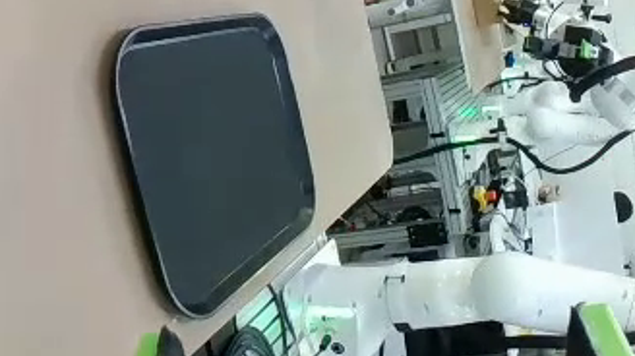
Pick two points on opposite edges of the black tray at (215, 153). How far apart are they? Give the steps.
Real size ≈ 26.2 cm
Edges: (185, 23), (246, 279)
Size in the image = √((246 - 185)² + (279 - 23)²) = 263 px
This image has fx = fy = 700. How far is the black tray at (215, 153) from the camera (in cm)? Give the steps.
Distance = focal length · real size / size in the image = 700 · 26.2 / 263 = 69.7 cm
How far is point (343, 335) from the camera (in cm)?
110.2
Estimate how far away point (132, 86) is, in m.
0.58
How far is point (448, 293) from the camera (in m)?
1.06
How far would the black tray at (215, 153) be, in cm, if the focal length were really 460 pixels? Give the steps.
Distance = focal length · real size / size in the image = 460 · 26.2 / 263 = 45.8 cm
